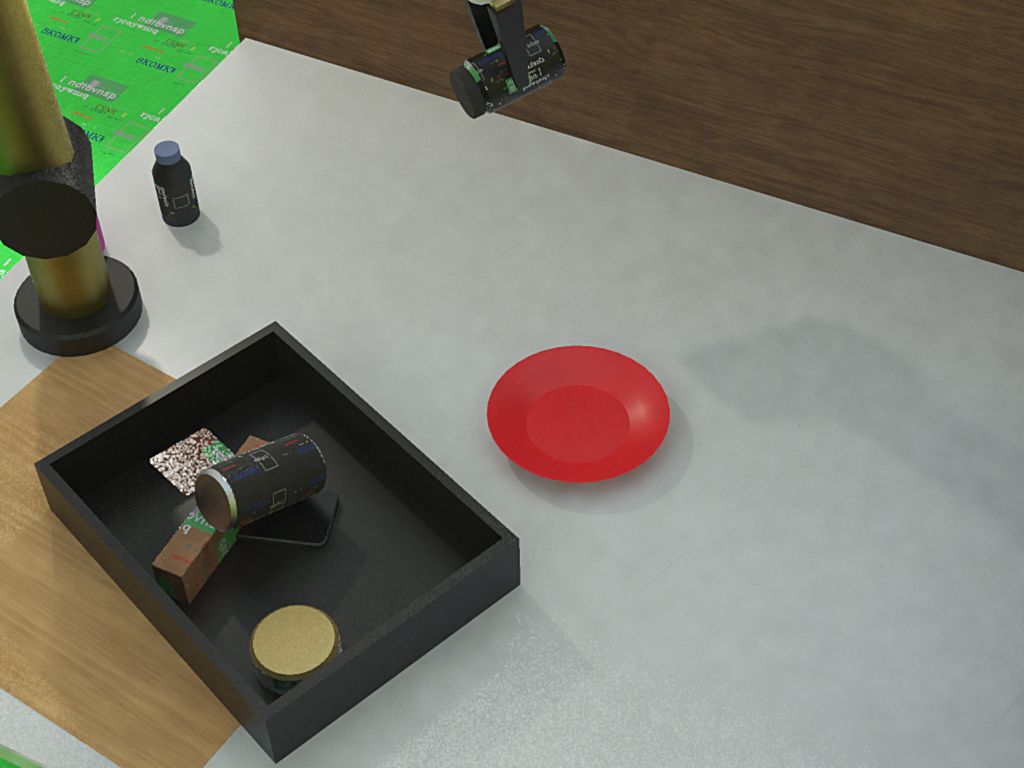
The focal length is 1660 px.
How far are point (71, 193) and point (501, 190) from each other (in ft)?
1.832

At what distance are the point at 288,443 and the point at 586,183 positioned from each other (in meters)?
0.592

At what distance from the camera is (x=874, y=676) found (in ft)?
5.156

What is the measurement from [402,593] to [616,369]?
365mm

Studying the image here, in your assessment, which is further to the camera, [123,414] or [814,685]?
[123,414]

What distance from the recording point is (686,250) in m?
1.976

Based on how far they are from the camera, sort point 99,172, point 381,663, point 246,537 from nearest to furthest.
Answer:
point 381,663
point 246,537
point 99,172

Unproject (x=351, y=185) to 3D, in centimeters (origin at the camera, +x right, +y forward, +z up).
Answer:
(-20.0, 206.8, 24.8)

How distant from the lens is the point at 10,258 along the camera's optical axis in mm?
2963

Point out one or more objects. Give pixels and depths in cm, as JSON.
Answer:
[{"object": "card", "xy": [190, 459], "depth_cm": 167.0}, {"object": "can", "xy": [292, 646], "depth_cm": 156.2}]

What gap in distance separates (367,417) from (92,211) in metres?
0.365

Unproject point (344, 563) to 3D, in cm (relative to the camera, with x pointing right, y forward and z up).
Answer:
(-16.9, 166.9, -18.1)

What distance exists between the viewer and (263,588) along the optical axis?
1.650 metres

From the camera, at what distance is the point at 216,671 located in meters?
1.513

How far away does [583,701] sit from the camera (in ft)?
5.117

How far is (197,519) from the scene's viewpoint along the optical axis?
165.1 centimetres

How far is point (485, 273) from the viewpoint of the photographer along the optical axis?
195.6 centimetres

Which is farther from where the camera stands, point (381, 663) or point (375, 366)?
point (375, 366)
